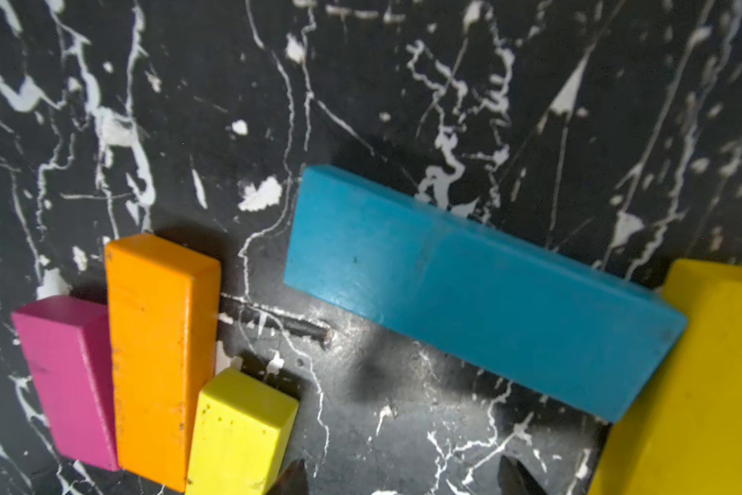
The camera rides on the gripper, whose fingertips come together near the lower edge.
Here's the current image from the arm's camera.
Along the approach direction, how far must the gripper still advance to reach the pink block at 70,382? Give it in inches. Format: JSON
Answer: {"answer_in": 1.1}
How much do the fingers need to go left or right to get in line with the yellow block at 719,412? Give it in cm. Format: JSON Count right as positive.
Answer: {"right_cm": 6.9}
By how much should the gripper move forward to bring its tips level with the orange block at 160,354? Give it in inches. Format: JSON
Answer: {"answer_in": 0.9}
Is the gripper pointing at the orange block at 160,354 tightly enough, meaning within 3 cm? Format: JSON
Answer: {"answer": false}
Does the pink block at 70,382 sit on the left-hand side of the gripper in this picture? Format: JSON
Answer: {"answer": true}
